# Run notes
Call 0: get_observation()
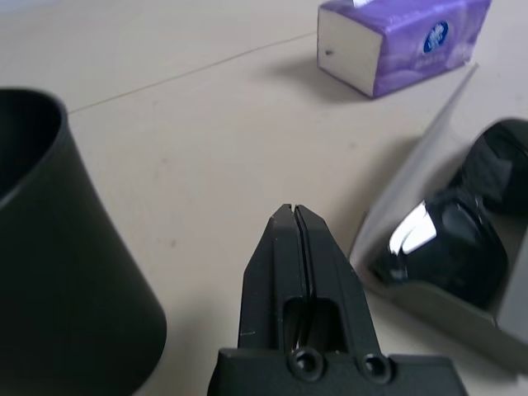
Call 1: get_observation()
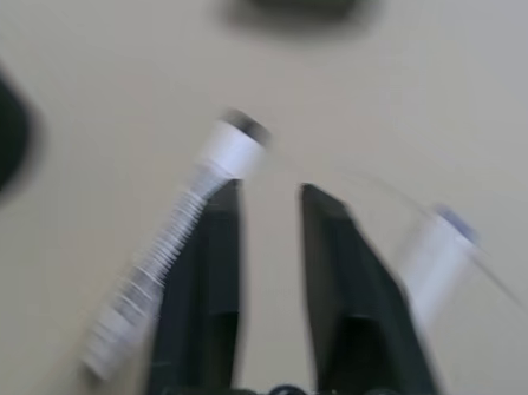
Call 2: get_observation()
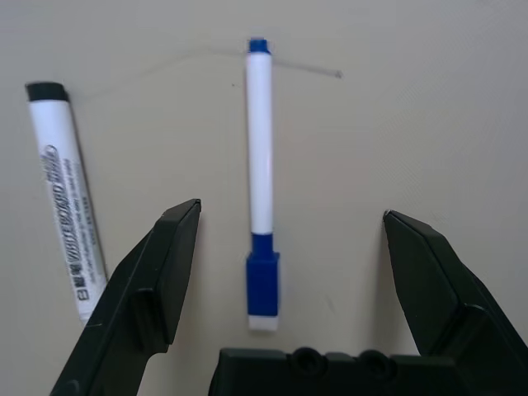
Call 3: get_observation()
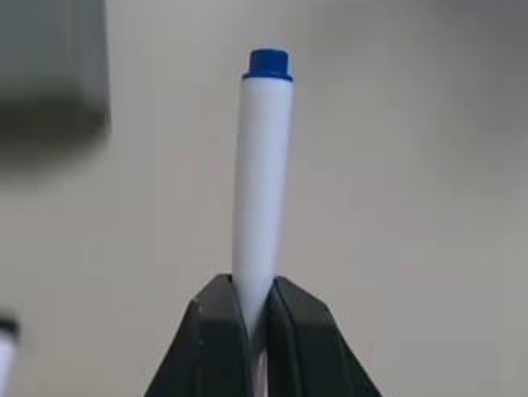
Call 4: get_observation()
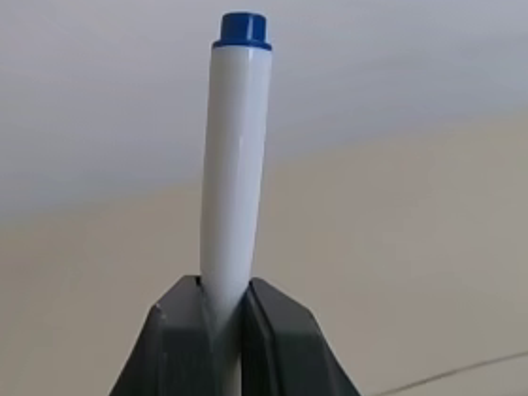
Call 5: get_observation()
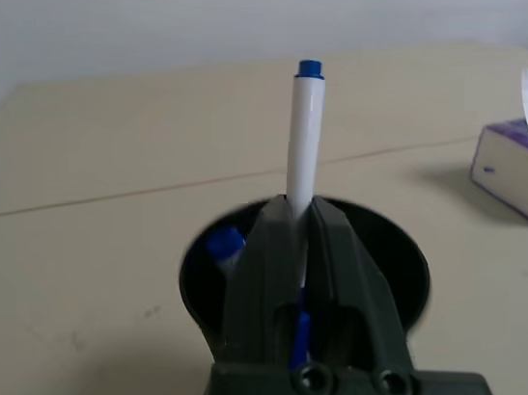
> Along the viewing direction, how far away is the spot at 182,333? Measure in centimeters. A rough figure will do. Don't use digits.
twenty-five centimetres
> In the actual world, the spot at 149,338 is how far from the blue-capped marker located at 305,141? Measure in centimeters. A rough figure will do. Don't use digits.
twenty centimetres
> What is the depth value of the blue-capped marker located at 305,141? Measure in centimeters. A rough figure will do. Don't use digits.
twelve centimetres
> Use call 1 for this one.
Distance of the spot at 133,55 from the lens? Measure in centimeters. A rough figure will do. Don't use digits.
twenty-three centimetres
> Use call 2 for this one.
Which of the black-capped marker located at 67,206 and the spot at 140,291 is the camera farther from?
the black-capped marker located at 67,206
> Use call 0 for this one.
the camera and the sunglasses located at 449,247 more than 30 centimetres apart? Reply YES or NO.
NO
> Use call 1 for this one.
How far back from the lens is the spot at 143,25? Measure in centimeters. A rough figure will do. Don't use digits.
twenty-three centimetres
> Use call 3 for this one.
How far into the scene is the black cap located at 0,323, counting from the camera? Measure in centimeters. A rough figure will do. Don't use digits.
twenty centimetres
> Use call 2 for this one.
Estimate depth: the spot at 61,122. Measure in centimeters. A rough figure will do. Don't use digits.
fourteen centimetres
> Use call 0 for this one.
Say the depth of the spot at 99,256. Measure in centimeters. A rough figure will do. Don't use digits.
eleven centimetres
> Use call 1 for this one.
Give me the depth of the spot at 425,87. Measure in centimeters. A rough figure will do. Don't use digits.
twenty-two centimetres
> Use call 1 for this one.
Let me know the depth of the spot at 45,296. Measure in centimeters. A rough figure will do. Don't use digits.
nineteen centimetres
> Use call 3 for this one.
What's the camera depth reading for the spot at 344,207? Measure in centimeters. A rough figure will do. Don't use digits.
twenty-five centimetres
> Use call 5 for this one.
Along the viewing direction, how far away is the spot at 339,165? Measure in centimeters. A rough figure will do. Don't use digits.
forty-three centimetres
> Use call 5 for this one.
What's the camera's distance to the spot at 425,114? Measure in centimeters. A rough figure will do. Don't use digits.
fifty-four centimetres
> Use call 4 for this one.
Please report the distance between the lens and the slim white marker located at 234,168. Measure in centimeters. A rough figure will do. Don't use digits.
twelve centimetres
